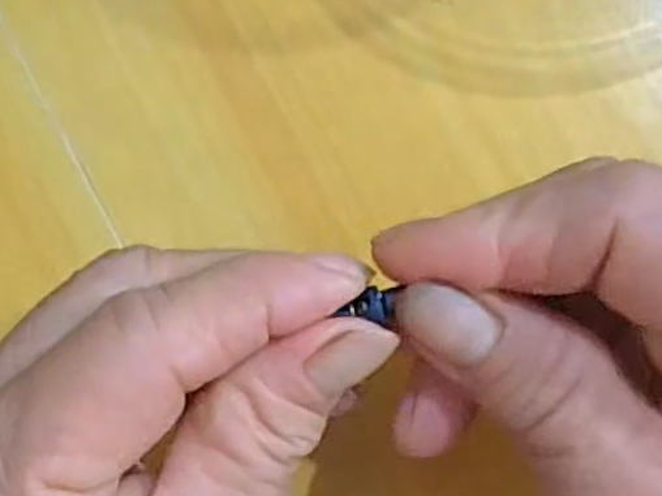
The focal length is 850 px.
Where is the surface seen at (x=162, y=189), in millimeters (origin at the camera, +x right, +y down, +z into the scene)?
(-44, -15, 224)

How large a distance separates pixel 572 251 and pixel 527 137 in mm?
86

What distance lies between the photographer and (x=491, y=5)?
0.742ft

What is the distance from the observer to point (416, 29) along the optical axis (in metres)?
0.226

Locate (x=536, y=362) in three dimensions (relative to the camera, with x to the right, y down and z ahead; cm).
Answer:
(3.6, 2.1, 15.0)

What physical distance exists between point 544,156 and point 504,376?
0.086 m

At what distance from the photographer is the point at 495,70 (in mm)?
223

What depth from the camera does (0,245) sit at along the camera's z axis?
8.90 inches

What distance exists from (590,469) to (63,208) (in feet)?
0.497

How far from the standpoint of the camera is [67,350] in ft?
0.443

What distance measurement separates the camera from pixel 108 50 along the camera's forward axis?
23.0 centimetres

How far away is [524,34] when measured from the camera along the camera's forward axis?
224mm

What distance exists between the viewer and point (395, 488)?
0.213 meters

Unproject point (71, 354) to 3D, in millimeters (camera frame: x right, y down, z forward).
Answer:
(-42, 17, 135)

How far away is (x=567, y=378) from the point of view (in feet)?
0.483

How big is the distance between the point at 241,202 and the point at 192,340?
9.3cm

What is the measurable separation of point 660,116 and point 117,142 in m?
0.139
